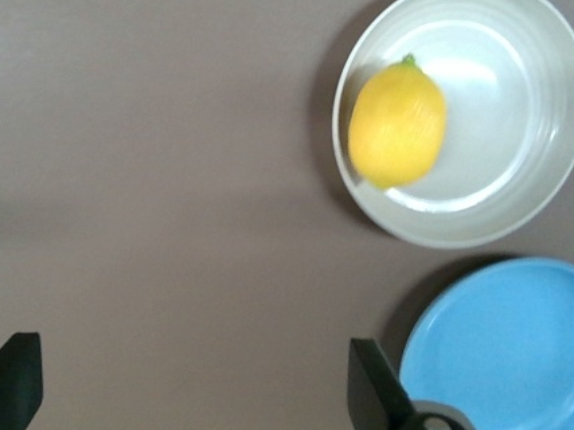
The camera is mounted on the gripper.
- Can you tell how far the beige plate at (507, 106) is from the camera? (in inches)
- Roughly 15.7 inches.
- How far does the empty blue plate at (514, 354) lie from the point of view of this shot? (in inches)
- Roughly 17.3 inches.
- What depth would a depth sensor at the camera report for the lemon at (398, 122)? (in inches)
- Roughly 13.2 inches.
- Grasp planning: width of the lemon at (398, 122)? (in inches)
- Roughly 3.0 inches.
